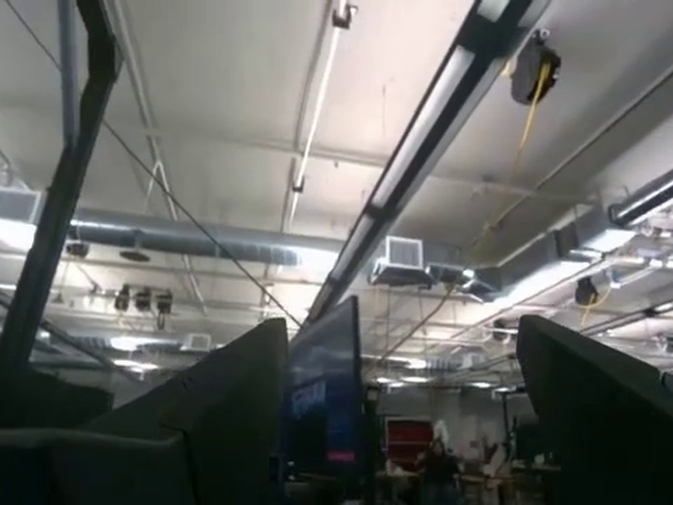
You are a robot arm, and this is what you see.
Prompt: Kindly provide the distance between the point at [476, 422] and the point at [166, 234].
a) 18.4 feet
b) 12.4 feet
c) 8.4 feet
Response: b

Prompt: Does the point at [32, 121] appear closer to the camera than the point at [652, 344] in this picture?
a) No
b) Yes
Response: b

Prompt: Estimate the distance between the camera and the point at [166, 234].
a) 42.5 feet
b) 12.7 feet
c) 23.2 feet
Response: b

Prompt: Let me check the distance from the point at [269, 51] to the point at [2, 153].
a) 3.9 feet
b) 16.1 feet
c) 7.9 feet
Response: c

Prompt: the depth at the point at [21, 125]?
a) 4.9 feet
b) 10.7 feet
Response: b

